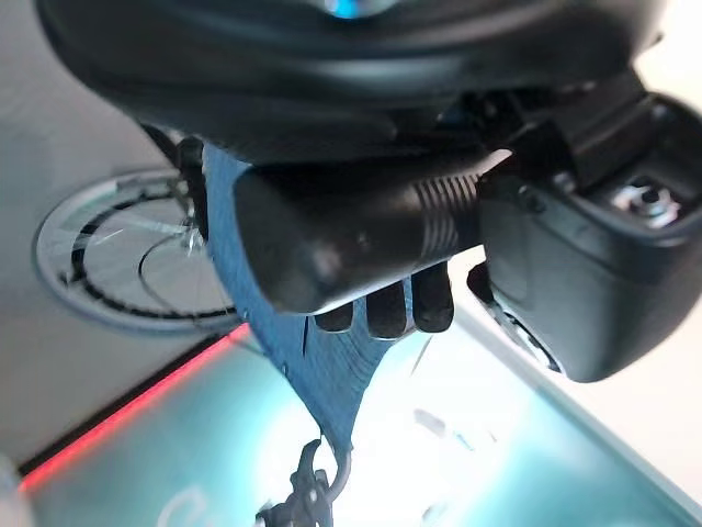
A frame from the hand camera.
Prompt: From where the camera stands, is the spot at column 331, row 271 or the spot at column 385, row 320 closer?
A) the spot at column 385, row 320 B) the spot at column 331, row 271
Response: B

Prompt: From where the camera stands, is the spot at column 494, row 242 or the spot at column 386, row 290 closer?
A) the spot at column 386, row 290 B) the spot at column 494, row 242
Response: B

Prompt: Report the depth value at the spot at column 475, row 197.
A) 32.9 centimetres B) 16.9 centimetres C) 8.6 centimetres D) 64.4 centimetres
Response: C

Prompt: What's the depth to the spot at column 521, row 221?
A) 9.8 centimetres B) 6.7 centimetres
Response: B

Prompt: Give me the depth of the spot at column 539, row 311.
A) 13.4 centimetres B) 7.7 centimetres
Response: B

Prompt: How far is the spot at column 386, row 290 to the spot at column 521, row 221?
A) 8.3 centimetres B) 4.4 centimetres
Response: A

